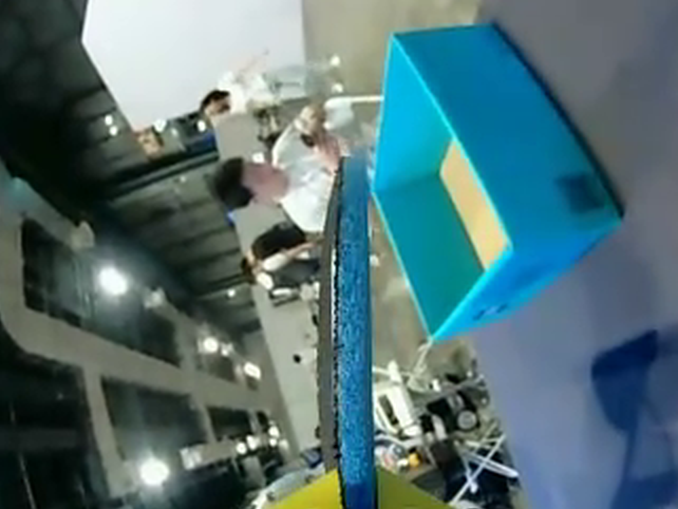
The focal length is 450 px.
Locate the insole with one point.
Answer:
(351, 317)

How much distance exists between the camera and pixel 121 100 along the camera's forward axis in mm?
5530

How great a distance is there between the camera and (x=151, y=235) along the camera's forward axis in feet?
24.84

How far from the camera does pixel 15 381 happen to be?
14.148 feet

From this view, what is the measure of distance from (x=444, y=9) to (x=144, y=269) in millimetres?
7152

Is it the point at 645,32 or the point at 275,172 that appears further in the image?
the point at 275,172

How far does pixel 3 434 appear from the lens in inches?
149.17

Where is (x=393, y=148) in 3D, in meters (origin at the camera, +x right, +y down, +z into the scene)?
(0.086, -0.171, 0.698)

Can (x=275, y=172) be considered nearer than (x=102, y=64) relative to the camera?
Yes

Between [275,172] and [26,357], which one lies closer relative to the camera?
[275,172]

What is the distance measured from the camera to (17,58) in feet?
15.87

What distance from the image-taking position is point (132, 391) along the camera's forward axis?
6.52 meters

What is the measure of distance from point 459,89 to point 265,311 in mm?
6943

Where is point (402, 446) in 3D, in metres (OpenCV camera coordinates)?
(0.457, 1.398, 3.012)

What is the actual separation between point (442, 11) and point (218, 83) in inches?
180.25

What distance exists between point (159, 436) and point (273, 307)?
297.4 cm

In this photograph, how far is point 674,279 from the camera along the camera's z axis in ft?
1.07

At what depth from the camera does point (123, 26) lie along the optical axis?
4723 mm
